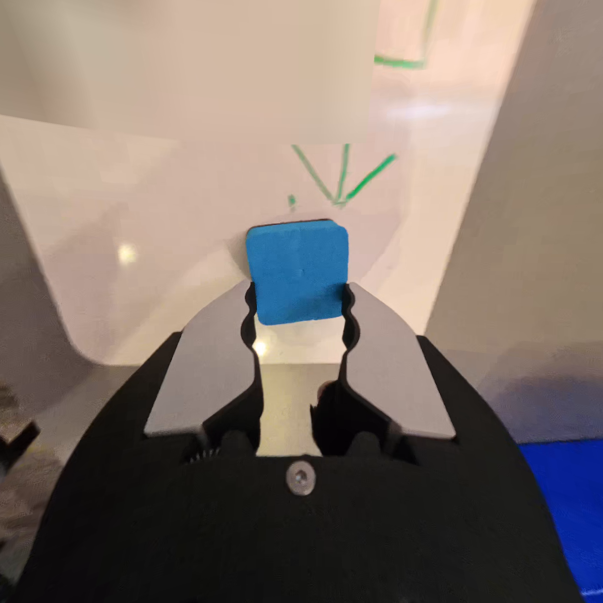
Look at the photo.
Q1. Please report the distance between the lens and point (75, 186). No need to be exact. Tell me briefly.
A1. Looks like 12 centimeters.

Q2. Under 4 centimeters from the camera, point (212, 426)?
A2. No.

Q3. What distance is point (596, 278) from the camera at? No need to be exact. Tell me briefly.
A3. Its depth is about 18 centimeters.

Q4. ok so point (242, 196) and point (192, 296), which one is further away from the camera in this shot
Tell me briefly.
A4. Point (192, 296).

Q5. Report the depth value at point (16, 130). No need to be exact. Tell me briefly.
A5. 11 centimeters from the camera.

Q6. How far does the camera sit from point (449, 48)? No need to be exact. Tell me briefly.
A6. Roughly 11 centimeters.

